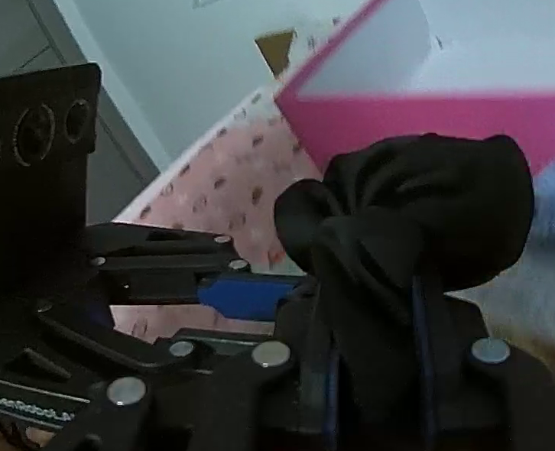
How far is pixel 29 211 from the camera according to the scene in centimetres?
14.6

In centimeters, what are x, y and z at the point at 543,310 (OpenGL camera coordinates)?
(11.5, -4.2, -18.4)

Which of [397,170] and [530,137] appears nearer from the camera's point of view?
[397,170]

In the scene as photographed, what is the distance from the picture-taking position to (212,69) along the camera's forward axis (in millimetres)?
949

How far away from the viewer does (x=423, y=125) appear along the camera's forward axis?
0.890 feet

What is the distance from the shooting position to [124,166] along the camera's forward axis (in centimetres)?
155.3

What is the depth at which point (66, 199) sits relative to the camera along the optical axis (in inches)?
6.54

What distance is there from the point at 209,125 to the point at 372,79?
776 mm

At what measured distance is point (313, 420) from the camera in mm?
81

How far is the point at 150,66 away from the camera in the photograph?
116.5 cm

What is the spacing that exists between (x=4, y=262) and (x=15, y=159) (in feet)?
0.110

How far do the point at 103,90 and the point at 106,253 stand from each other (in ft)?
4.672

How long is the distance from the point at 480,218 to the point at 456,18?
417mm

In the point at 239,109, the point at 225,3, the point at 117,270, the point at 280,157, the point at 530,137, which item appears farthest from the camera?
the point at 225,3

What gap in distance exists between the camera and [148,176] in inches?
63.57

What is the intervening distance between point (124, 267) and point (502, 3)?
42.1 centimetres

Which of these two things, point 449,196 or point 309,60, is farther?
point 309,60

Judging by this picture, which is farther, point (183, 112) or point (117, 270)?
point (183, 112)

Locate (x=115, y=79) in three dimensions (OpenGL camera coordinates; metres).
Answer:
(-0.544, 0.446, -1.421)

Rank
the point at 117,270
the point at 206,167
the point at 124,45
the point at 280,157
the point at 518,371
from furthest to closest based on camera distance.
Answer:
the point at 124,45, the point at 206,167, the point at 280,157, the point at 117,270, the point at 518,371

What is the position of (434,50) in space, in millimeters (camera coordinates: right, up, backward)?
(174, 197, -483)

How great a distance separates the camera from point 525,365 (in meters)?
0.077

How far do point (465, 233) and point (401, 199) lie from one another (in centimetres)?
2.1
